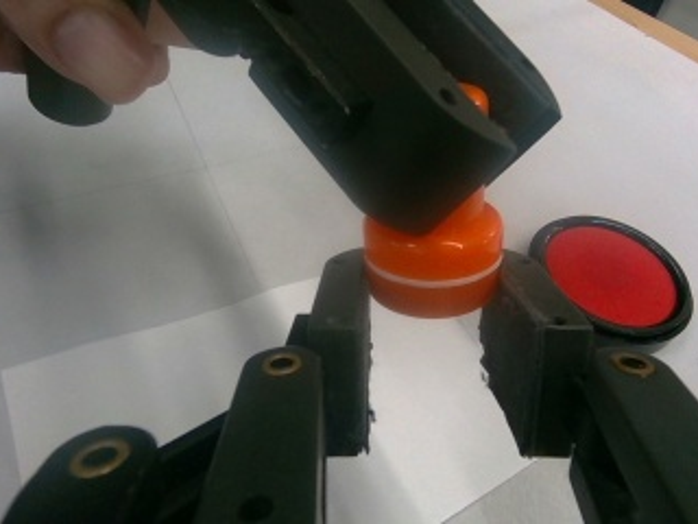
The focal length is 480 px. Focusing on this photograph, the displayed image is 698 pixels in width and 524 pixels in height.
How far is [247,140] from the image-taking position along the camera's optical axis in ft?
0.85

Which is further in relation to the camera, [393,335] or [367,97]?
[393,335]

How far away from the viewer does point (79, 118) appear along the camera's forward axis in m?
0.16

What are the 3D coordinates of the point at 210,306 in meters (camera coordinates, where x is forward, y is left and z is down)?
(0.189, 0.053, 0.017)

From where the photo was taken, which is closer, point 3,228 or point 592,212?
point 3,228

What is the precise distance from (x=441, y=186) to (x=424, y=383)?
11.2cm

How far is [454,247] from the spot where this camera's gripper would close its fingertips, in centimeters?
4.3

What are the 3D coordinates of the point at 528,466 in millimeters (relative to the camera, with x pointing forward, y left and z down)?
(151, -59, 67)

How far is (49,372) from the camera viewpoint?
0.17m

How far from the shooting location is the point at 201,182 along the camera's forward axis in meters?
0.24

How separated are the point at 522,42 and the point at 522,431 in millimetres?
360

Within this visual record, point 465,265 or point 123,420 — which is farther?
point 123,420

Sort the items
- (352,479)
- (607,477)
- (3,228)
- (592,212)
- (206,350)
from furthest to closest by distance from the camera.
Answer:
(592,212)
(3,228)
(206,350)
(352,479)
(607,477)

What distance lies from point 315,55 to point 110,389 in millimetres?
141

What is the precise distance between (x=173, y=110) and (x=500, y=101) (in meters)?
0.23

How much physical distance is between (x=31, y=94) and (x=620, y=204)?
10.10 inches

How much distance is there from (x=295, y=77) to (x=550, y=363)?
2.34 inches

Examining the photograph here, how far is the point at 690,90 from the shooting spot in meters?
0.32

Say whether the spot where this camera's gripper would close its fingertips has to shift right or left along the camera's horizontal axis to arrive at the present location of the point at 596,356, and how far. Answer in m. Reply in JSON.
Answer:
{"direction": "right", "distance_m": 0.021}

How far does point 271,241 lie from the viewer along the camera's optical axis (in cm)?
21.3

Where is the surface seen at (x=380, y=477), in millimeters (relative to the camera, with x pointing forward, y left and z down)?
(148, -10, 68)

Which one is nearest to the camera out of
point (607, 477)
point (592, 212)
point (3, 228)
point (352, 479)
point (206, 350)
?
point (607, 477)

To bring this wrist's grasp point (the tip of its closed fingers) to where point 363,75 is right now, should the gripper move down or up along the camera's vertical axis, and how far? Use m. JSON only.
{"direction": "up", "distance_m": 0.035}

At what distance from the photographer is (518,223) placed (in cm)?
22.7

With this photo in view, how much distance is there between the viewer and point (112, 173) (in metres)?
0.24

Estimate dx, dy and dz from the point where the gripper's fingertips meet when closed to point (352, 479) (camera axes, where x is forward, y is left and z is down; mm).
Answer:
(37, 16, 61)

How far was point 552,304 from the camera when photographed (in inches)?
2.95
